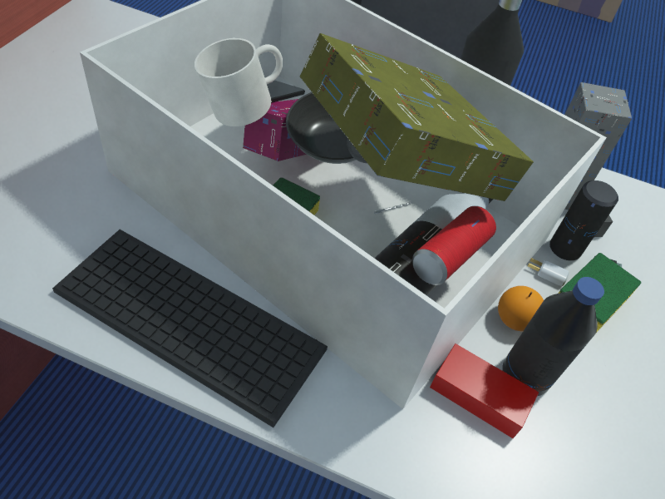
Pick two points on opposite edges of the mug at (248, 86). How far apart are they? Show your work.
Physical span ≈ 12.1 cm
Endpoints: (228, 38), (261, 116)
Span in the image = √((261 - 228)² + (116 - 38)²) = 85 px
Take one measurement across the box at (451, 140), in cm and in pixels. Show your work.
Physical span ≈ 29.7 cm
Endpoints: (310, 90), (528, 168)
Span in the image = √((528 - 310)² + (168 - 90)²) = 232 px
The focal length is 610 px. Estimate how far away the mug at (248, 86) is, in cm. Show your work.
Depth = focal length · physical span / span in the image = 610 · 12.1 / 85 = 86.8 cm
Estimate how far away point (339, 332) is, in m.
0.778
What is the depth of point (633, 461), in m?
0.770
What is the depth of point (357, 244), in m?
0.944
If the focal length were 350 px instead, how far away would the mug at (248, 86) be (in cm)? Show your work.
Depth = focal length · physical span / span in the image = 350 · 12.1 / 85 = 49.8 cm
